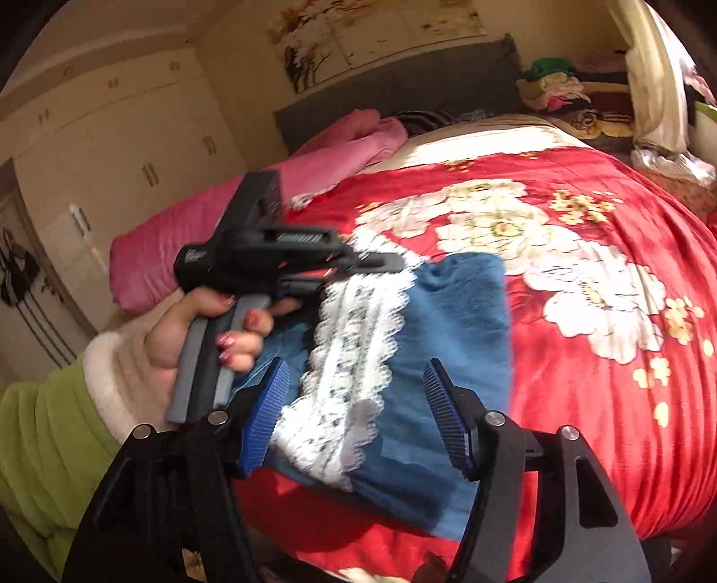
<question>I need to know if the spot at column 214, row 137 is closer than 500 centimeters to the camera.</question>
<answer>Yep</answer>
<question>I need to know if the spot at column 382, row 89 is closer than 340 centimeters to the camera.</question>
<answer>Yep</answer>
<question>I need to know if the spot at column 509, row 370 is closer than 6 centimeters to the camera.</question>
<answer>Nope</answer>
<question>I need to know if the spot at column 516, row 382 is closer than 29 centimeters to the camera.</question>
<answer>Yep</answer>
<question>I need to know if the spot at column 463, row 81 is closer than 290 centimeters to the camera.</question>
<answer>Yep</answer>
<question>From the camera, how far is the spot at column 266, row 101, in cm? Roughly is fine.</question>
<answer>216 centimeters or so.</answer>
